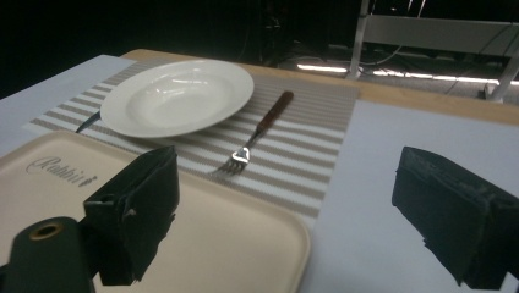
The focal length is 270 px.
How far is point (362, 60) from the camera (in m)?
1.874
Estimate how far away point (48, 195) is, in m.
0.286
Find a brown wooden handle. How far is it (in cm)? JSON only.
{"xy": [283, 100], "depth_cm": 38.9}
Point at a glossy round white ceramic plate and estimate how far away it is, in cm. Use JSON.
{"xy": [184, 94], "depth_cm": 42.7}
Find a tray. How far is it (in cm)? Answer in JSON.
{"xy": [235, 247], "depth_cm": 22.8}
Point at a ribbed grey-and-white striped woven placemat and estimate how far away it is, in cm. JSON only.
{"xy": [285, 176], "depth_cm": 28.8}
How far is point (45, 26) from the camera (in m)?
0.752
